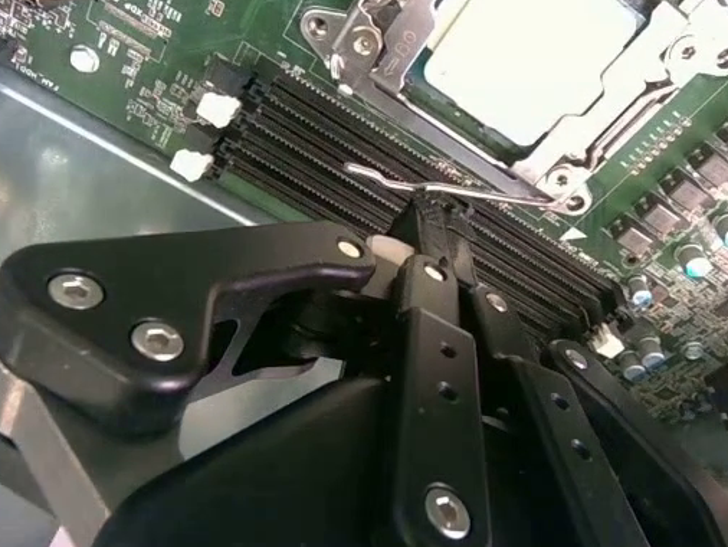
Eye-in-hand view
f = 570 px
- The cpu cover seen at 652,58 and the spot at pixel 462,334: which of them is farther from the lens? Answer in JSON.
- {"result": "cpu cover seen at 652,58"}
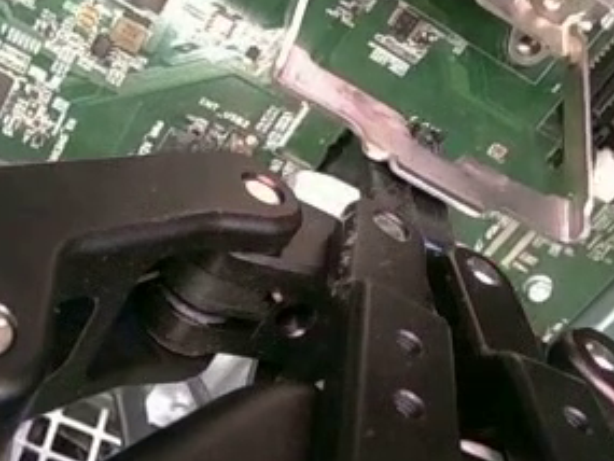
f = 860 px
- The spot at pixel 397,24 and the spot at pixel 216,304: which of them is farther from the lens? Answer in JSON.
- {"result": "spot at pixel 397,24"}
